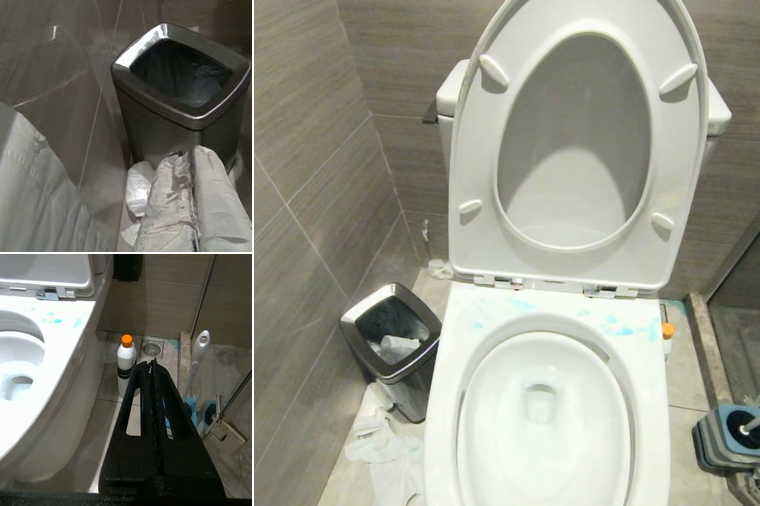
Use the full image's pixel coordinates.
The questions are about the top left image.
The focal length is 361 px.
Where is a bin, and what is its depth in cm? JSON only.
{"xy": [181, 82], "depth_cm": 73.8}
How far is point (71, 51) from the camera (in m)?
0.50
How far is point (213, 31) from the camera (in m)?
1.04
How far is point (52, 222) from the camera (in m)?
0.23
